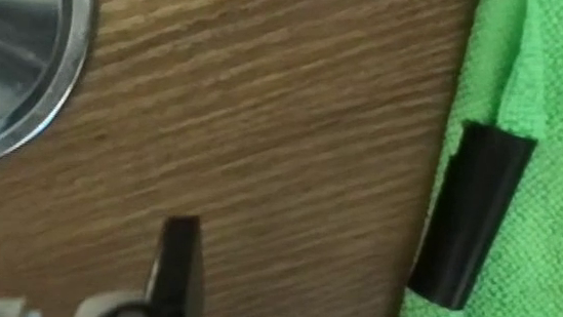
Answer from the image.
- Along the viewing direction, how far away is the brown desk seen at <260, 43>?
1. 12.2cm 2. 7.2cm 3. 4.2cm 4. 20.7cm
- 4
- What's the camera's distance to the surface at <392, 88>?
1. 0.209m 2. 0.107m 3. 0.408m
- 1
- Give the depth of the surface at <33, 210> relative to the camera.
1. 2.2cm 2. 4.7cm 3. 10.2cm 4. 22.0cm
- 4
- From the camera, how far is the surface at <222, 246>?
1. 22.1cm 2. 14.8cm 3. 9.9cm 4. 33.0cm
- 1
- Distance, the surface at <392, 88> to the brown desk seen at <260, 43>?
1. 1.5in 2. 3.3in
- 1
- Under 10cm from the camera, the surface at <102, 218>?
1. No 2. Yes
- 1
